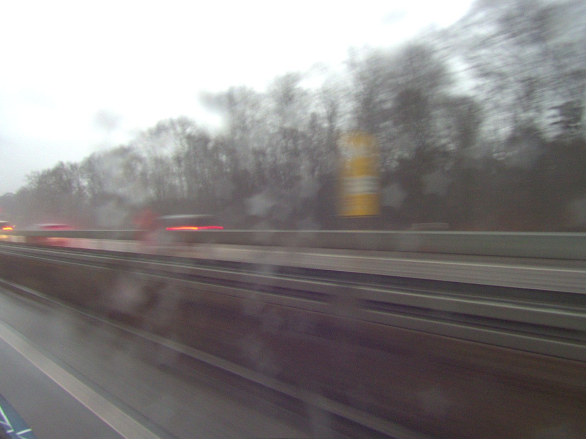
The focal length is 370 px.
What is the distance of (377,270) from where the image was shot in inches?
149

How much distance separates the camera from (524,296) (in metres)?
3.27

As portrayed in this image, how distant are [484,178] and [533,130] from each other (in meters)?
14.2

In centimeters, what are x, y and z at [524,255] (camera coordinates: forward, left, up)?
(281, -175, -27)

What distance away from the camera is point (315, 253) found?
396 centimetres

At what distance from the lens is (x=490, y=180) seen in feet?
104

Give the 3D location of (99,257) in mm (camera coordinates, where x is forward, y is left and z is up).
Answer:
(7557, 4060, -770)

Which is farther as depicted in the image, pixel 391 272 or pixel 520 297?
pixel 391 272

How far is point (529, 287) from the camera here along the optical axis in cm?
326

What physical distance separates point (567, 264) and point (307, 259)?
2.39 m

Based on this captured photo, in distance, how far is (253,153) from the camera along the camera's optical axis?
5480cm

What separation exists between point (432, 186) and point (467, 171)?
1019 inches

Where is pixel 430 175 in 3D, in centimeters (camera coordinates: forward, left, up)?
(3463, -1290, 404)

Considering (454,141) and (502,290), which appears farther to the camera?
(454,141)

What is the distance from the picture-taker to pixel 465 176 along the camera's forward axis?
177 feet

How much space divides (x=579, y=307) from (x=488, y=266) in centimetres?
69

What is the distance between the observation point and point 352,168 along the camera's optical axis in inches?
796

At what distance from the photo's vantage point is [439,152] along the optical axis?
40941 millimetres

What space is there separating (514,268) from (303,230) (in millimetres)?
2067

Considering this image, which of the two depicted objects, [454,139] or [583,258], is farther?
[454,139]

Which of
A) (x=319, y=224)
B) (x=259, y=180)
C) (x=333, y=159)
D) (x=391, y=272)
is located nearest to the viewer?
(x=391, y=272)

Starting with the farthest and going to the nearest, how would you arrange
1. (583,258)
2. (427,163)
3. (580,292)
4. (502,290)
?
1. (427,163)
2. (502,290)
3. (580,292)
4. (583,258)

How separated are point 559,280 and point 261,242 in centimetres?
301
